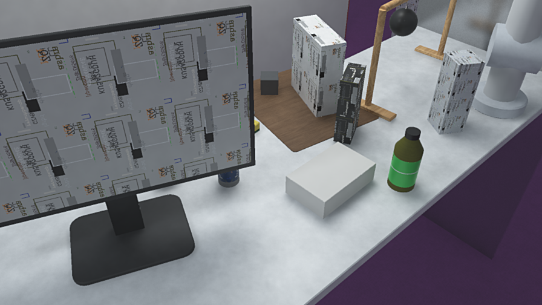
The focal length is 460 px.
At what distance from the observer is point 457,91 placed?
1072mm

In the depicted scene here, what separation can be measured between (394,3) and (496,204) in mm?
1011

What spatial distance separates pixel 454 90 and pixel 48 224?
92.9cm

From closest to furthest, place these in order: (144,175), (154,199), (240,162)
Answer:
(144,175) < (240,162) < (154,199)

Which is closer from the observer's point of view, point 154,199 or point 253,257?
point 253,257

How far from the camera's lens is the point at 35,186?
74.0 centimetres

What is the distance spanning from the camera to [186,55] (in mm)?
699

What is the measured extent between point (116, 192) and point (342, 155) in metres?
0.48

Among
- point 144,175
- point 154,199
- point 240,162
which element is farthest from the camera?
point 154,199

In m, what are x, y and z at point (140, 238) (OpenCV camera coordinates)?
(-0.248, 0.163, 0.876)

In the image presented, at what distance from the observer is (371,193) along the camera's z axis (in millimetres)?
985

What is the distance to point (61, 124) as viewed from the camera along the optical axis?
0.69 metres

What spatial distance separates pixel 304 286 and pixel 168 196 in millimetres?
346

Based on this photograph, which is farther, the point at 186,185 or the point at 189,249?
the point at 186,185

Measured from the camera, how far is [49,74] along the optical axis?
64.2cm

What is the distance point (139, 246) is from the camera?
86.0 centimetres

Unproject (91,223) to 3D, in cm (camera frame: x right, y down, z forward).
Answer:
(-35.3, 13.9, 90.5)

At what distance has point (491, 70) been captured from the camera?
1.19 meters

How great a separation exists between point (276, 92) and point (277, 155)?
26.4cm

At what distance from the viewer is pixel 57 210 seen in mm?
785

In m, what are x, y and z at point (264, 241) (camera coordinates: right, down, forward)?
(-0.013, 0.170, 0.883)

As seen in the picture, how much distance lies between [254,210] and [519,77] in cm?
75.8

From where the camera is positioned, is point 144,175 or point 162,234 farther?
point 162,234
